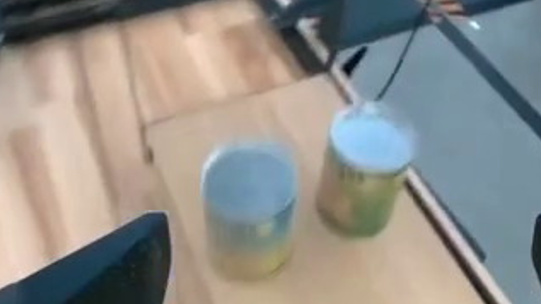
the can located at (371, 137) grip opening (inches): 2.4
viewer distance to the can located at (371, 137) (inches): 16.7
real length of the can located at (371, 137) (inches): 4.5
